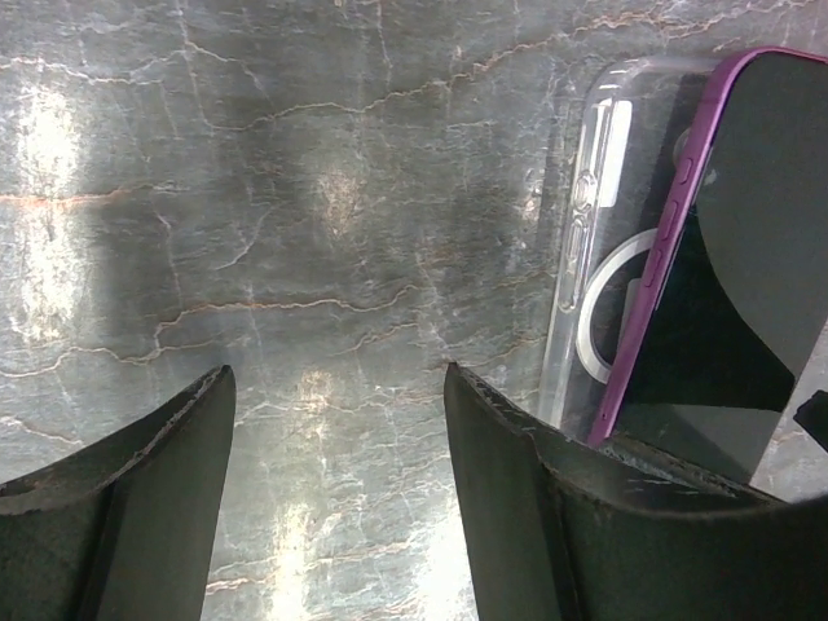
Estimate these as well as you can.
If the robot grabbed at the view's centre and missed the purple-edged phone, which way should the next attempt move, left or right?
right

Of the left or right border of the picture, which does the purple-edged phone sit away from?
left

